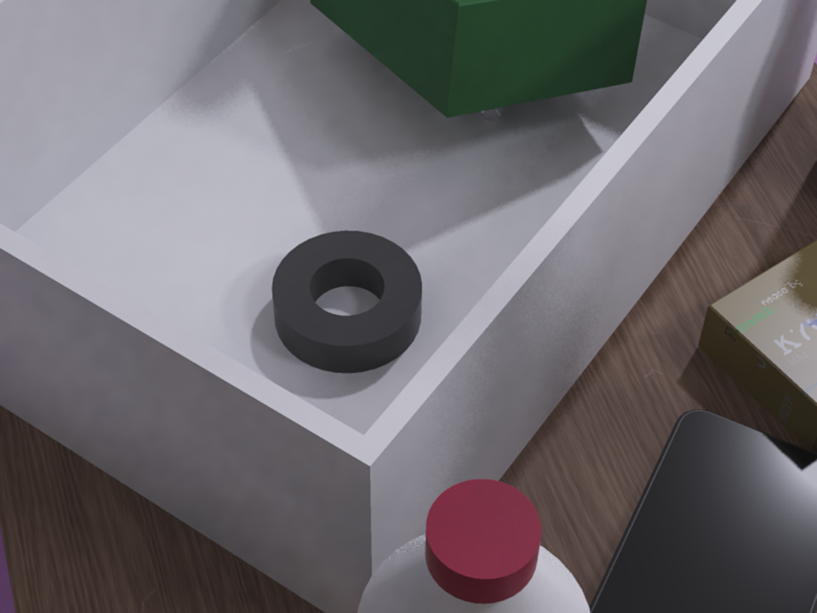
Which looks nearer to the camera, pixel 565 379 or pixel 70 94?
pixel 565 379

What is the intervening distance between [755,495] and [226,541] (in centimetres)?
20.9

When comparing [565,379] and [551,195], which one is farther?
[551,195]

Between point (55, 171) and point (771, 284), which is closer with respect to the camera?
point (771, 284)

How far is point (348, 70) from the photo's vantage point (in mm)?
772

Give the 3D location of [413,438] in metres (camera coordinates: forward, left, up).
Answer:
(0.507, -0.002, -0.044)

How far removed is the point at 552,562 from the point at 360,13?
363mm

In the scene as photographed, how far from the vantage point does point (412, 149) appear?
737mm

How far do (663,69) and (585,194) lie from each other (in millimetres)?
239

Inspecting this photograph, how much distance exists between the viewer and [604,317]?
2.122ft

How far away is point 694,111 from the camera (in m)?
0.617

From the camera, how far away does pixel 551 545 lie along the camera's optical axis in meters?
0.604

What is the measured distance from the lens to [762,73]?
2.251 ft

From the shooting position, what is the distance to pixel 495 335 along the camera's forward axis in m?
0.531

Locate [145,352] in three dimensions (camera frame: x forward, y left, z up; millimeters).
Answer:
(526, 90, -16)

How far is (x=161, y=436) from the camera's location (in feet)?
1.855

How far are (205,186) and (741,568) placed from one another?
302 millimetres

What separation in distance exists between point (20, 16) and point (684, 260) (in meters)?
0.308

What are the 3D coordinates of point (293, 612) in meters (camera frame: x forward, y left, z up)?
(0.584, 0.044, -0.116)

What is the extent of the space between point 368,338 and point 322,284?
0.046 metres

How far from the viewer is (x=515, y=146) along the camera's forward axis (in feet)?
2.425
